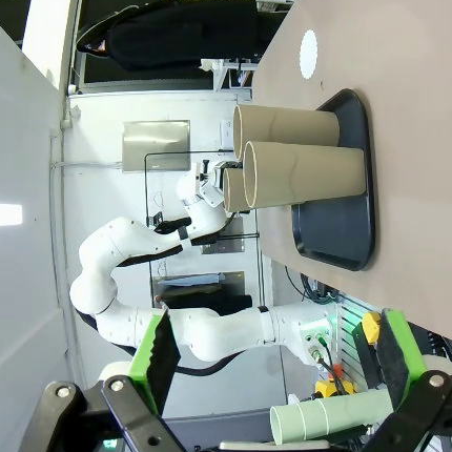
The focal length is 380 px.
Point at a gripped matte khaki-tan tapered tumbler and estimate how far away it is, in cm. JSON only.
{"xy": [284, 175], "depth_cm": 45.7}
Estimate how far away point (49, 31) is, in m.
3.430
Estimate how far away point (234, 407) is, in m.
4.575
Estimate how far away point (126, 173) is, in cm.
411.9
